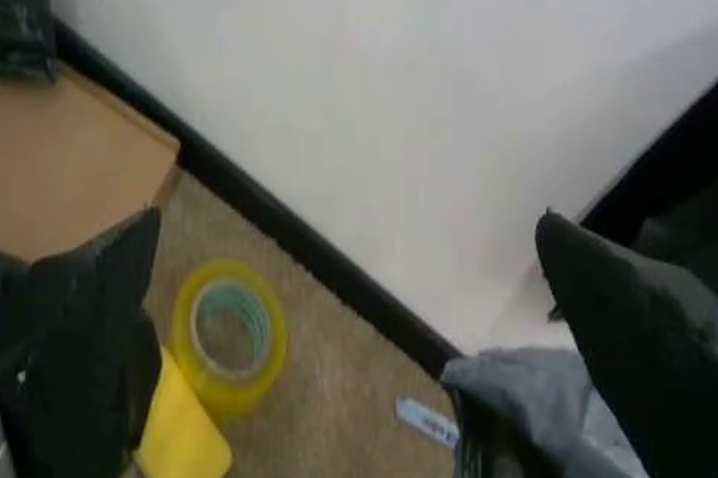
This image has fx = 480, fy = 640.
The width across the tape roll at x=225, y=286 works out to 118 millimetres.
